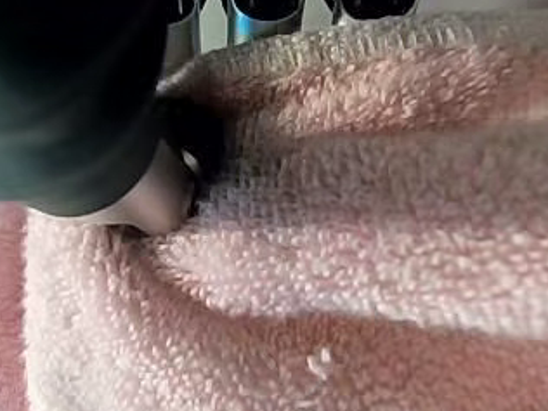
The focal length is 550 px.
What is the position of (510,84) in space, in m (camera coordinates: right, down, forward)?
(0.042, -0.022, 0.105)

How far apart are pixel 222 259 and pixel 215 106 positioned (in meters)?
0.027

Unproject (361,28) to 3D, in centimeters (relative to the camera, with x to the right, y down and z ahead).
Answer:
(1.5, -3.0, 9.6)

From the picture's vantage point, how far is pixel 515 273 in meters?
0.100

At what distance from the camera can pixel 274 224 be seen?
8.7 centimetres

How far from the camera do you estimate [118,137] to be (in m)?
0.073

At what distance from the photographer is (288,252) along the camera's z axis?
8.7 centimetres

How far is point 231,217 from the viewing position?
8.8 centimetres

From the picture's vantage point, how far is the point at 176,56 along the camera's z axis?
0.108 meters

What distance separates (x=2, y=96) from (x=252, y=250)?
4.4cm

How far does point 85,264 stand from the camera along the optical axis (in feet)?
0.295

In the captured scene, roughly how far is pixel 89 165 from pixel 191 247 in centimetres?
2.3

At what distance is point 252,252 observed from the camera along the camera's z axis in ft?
0.284

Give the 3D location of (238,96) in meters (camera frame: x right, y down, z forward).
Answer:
(-0.006, -0.019, 0.094)

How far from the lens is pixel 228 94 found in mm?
94
